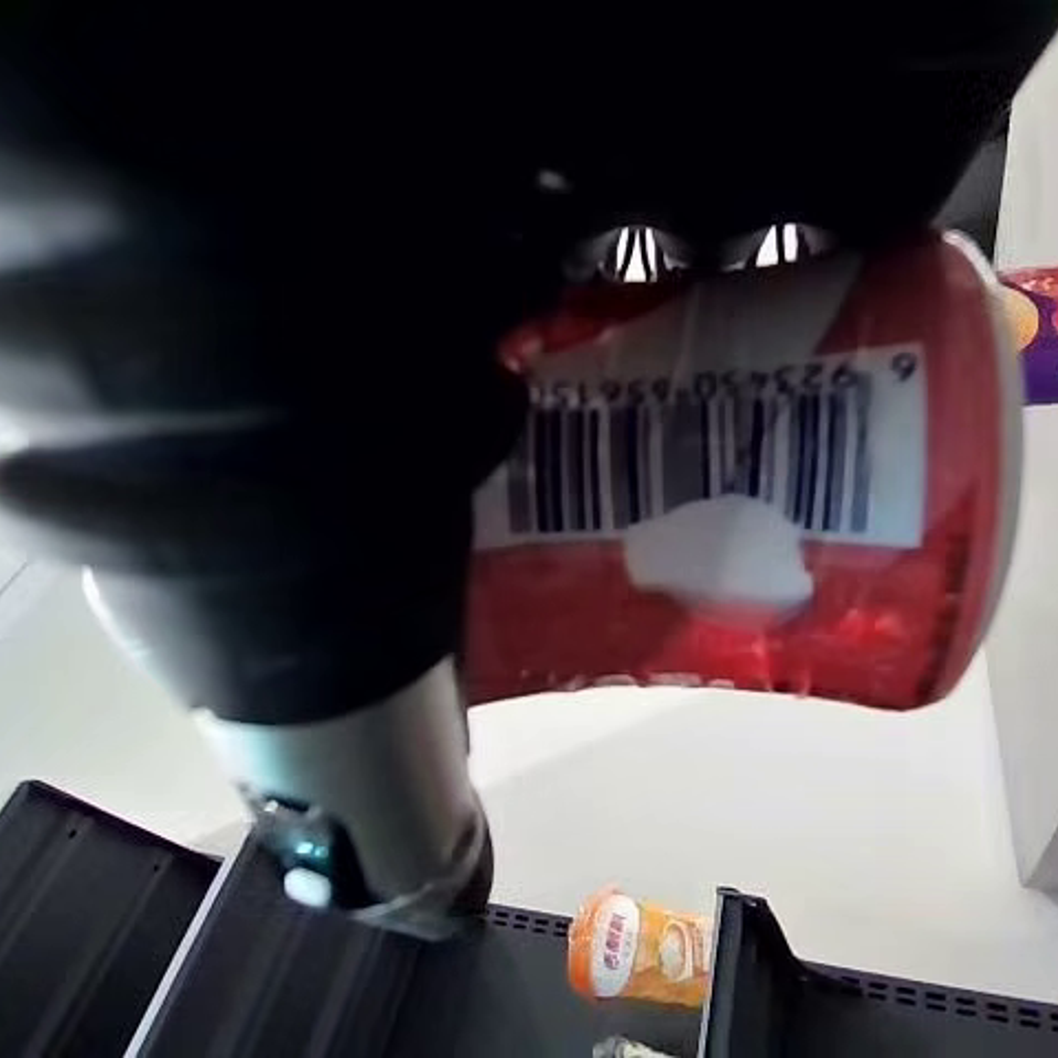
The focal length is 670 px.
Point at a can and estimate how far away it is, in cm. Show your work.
Position in the image: (757, 490)
Edge pixels: (740, 686), (747, 272)
Apparent size = √((747 − 740)² + (686 − 272)²) = 414 px
Physical size ≈ 5.2 cm
Depth = focal length × physical size / apparent size = 670 × 5.2 / 414 = 8.4 cm
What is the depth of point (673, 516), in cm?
8.0
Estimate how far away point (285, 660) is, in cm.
6.4
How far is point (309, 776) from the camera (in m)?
0.072
